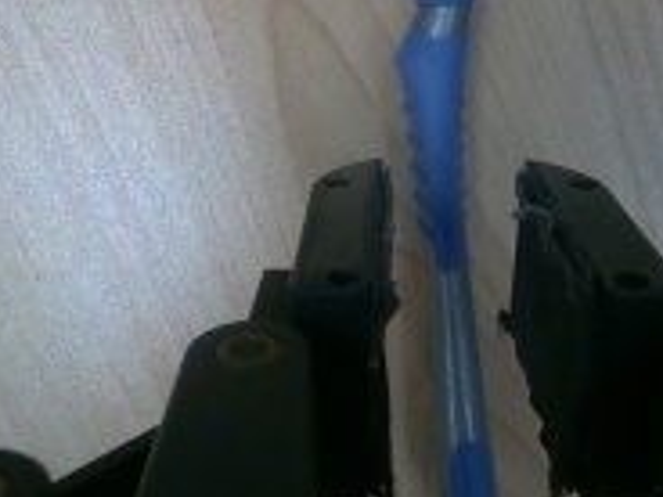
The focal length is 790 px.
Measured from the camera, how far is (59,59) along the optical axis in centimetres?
12.5

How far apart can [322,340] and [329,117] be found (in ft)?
0.198

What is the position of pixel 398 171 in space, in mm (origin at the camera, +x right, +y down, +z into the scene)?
(12, -13, 132)

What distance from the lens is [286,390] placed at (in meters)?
0.068

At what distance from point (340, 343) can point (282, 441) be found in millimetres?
17

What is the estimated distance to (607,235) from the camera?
3.24 inches

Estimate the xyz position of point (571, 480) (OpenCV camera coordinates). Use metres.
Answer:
(0.025, 0.024, 0.082)

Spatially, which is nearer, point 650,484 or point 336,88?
point 650,484

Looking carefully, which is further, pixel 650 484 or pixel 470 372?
pixel 470 372

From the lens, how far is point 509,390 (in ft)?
0.470

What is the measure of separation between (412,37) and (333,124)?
0.066 ft

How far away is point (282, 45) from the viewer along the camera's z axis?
126mm

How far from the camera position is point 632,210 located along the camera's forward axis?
13.5cm

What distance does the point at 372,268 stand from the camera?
0.080 meters

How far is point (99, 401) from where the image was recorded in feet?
0.463

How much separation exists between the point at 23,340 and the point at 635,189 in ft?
0.356
